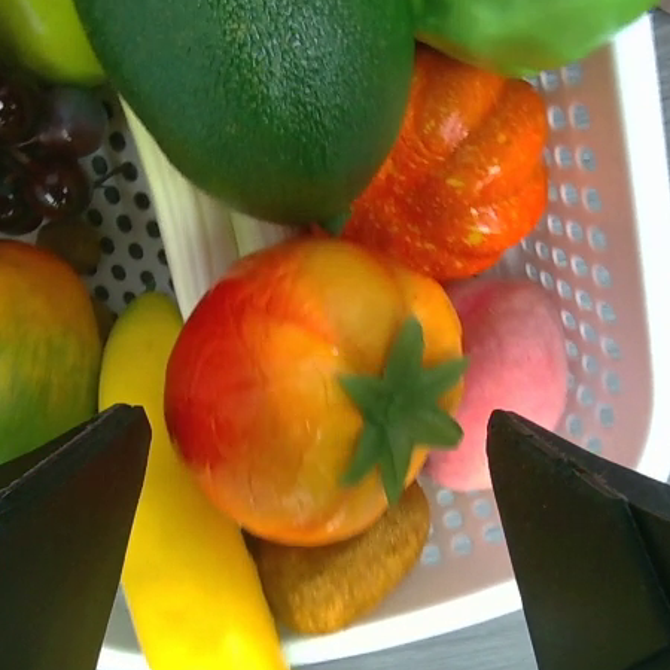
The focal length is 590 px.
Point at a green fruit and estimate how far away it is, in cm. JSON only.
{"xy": [270, 91], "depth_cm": 10.3}
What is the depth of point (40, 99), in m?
0.166
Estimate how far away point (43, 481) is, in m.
0.094
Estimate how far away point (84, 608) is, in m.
0.109
